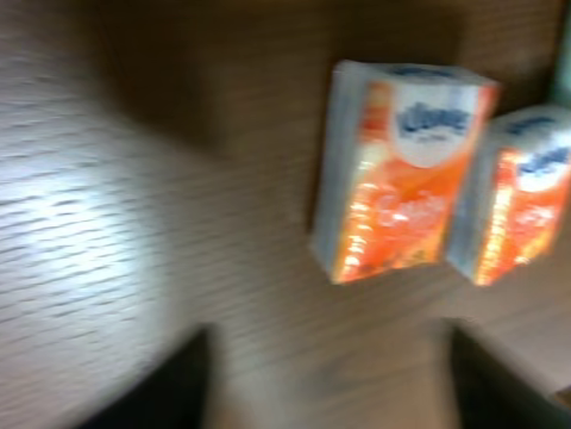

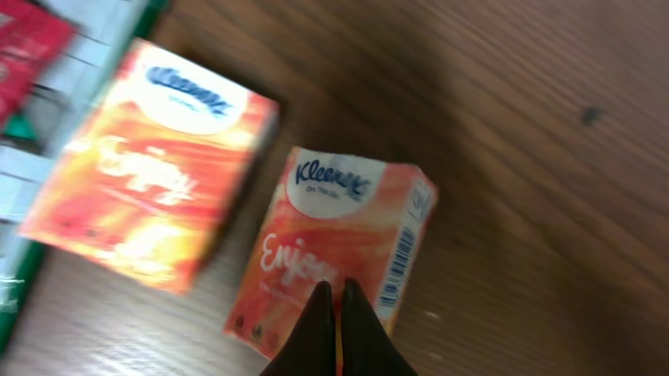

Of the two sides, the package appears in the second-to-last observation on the right.
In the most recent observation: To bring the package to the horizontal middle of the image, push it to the right.
